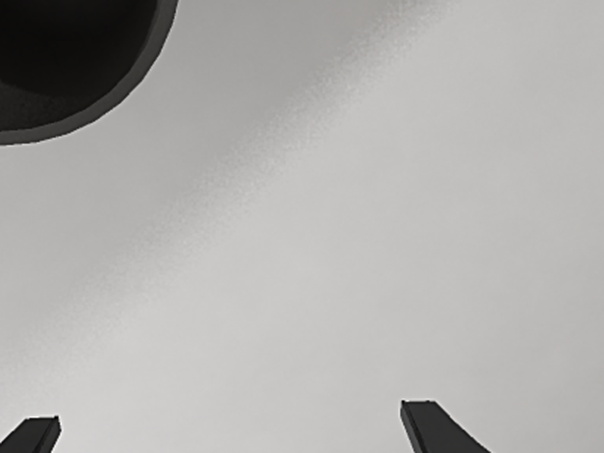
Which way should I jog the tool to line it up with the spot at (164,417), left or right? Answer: left
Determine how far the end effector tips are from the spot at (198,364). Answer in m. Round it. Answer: 0.17 m
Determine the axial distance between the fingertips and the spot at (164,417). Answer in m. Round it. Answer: 0.15 m
